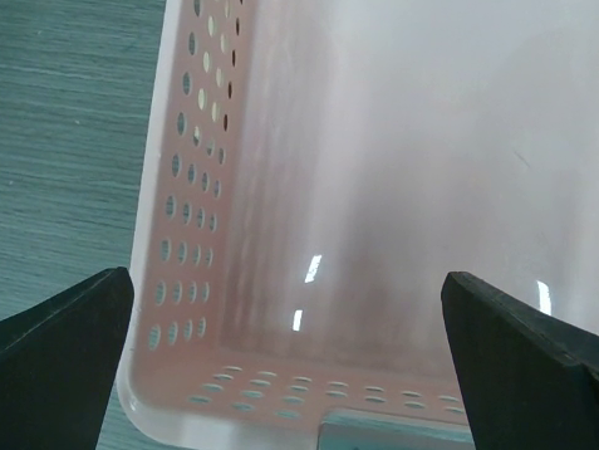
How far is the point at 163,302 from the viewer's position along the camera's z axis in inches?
7.46

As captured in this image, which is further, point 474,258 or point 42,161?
point 42,161

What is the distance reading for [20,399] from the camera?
0.091 metres

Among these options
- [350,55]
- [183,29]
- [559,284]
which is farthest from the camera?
[350,55]

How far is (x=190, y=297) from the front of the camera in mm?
213

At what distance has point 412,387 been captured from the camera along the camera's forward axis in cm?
23.1

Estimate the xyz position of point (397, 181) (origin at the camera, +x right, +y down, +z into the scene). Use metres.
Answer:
(0.045, -0.020, 0.249)

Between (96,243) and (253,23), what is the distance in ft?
0.432

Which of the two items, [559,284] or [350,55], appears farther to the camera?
[350,55]

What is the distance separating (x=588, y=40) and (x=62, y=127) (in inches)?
10.06

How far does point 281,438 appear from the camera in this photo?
164 millimetres

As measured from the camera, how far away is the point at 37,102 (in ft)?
0.904

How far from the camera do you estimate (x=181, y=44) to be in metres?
0.186

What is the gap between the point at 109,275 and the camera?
0.137 meters

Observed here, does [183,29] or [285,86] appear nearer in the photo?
[183,29]

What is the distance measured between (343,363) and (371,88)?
0.417 ft

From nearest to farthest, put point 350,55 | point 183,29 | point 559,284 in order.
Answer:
1. point 183,29
2. point 559,284
3. point 350,55

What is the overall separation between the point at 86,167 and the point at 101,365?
0.540 ft

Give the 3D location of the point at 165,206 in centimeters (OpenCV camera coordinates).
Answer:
(-4.6, -0.6, 18.6)

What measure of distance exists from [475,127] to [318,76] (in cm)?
7.7

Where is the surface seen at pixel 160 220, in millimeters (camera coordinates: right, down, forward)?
(-47, -2, 182)

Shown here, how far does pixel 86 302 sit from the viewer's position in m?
0.119

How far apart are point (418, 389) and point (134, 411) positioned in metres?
0.119
